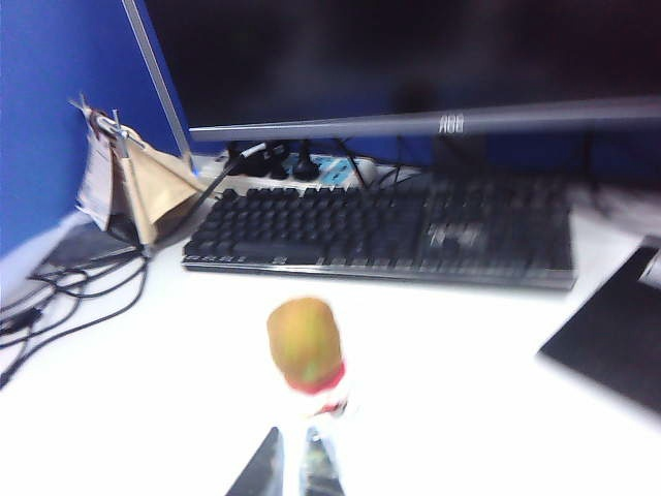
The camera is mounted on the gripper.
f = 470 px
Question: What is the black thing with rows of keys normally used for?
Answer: Typing on a computer

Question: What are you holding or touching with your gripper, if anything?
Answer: Nothing that I can clearly see

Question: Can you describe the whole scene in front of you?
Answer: I see a white desk with a black keyboard and a large monitor behind it, against a blue background. A blurry object with a brownish-yellow top and some red and white below it is near the middle, just beyond my gripper. There are black cables and a tan bag-like item on the left, and a flat black object on the right.

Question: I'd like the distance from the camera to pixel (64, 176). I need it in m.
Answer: 0.673 m.

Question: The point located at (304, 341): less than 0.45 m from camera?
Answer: Yes.

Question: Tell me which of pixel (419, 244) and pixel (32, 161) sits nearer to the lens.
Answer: Pixel (419, 244).

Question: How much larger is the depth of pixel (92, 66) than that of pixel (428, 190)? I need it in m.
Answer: 0.137 m.

